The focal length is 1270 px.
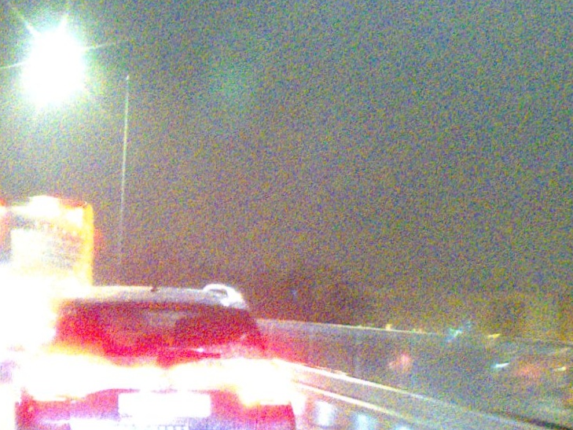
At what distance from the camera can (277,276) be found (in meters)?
7.08

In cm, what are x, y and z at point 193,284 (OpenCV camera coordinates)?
(-52, 37, 715)

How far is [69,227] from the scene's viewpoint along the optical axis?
861 inches

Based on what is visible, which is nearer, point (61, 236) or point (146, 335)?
point (146, 335)

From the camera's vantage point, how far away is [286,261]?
7.07m

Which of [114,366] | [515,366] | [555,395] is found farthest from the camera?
[515,366]

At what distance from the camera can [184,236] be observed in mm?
6931

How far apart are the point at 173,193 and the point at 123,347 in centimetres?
84

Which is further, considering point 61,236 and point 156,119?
point 61,236

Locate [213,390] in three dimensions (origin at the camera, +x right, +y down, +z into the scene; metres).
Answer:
(-0.39, 0.91, 6.87)

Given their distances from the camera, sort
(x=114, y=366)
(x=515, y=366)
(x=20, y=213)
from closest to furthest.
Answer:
1. (x=114, y=366)
2. (x=515, y=366)
3. (x=20, y=213)

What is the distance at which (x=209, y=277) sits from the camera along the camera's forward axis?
23.5 feet

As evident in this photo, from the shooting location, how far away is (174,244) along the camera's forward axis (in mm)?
7007

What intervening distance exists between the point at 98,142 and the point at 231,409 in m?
1.57

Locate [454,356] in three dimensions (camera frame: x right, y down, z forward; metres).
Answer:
(2.31, 1.87, 17.85)

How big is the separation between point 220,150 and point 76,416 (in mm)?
1601

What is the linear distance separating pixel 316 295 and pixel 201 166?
94 cm

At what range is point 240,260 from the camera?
6926 mm

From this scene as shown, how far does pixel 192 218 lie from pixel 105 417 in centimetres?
114

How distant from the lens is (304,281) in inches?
282

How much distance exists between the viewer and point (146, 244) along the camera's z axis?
697cm

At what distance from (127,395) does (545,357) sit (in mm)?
9054
